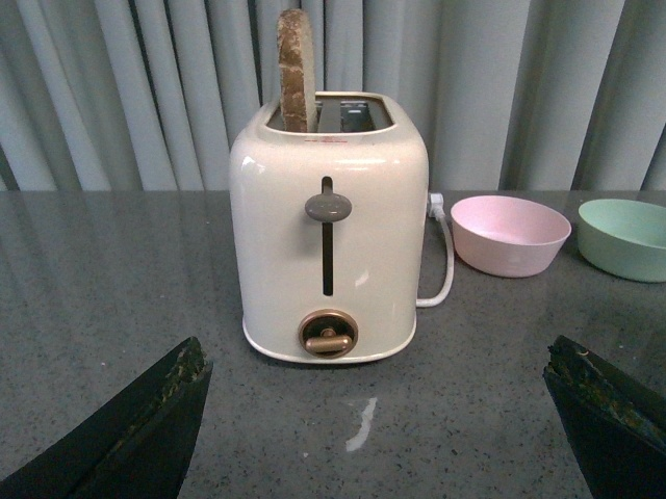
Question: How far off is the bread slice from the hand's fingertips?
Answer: 24.7 centimeters

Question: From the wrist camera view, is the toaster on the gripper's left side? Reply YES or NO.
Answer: YES

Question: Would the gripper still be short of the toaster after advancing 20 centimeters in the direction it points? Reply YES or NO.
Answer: NO

